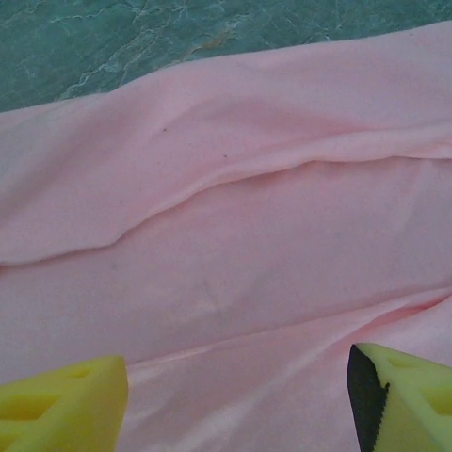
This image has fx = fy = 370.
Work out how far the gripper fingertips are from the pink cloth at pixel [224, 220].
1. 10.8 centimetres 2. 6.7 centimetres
1.
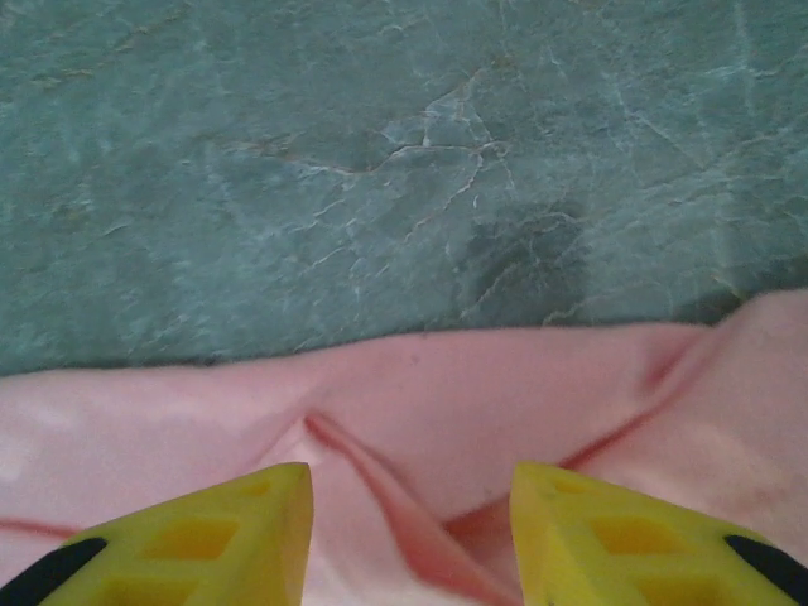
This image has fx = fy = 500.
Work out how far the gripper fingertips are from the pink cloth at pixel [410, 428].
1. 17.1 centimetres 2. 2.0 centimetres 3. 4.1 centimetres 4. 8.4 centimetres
3.
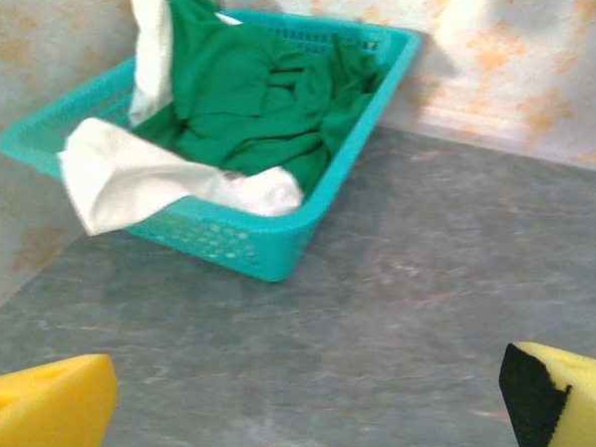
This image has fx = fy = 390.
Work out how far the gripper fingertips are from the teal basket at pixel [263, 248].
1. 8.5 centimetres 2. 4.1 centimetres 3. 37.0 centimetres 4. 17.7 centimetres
4.
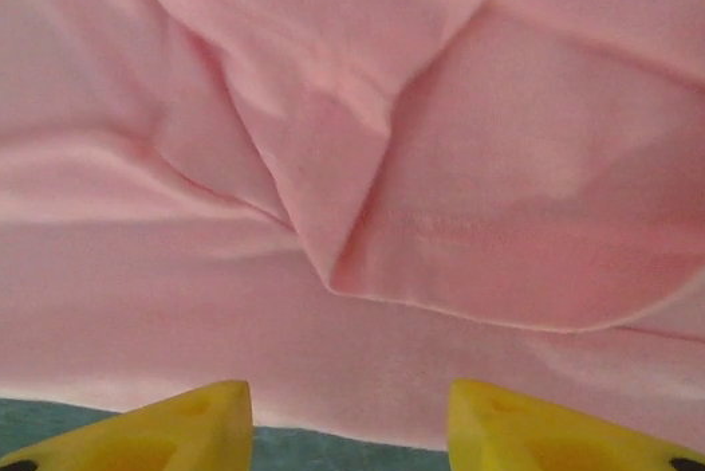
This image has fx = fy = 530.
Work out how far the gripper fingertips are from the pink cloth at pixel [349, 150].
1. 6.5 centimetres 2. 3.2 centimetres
1.
